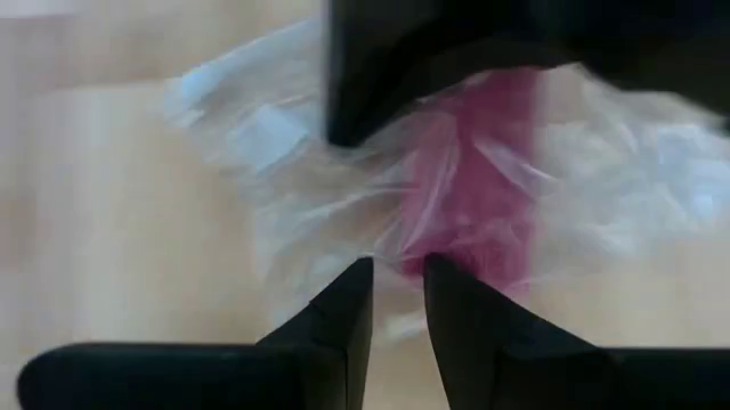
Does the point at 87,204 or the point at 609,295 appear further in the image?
the point at 609,295

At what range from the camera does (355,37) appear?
94mm

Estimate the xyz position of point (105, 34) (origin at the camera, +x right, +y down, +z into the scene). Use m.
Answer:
(-0.101, -0.067, 0.140)

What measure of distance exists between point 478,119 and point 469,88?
13 mm

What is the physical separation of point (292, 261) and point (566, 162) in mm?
120

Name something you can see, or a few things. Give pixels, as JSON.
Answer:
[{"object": "clear plastic bag", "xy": [262, 171]}]

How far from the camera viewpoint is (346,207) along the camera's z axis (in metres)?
0.14

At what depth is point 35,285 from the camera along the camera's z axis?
0.390ft

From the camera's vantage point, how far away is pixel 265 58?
148 millimetres

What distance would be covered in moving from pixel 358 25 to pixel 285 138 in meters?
0.06

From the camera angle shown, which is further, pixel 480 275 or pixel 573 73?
pixel 573 73

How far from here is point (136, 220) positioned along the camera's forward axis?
128 millimetres

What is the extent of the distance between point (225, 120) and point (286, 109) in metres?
0.02

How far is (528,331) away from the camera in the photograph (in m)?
0.06

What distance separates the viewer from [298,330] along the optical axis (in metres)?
0.06

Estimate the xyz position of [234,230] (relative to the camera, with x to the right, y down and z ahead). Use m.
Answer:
(-0.048, 0.008, 0.132)

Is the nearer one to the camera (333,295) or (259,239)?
(333,295)

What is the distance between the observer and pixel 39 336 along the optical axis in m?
0.12
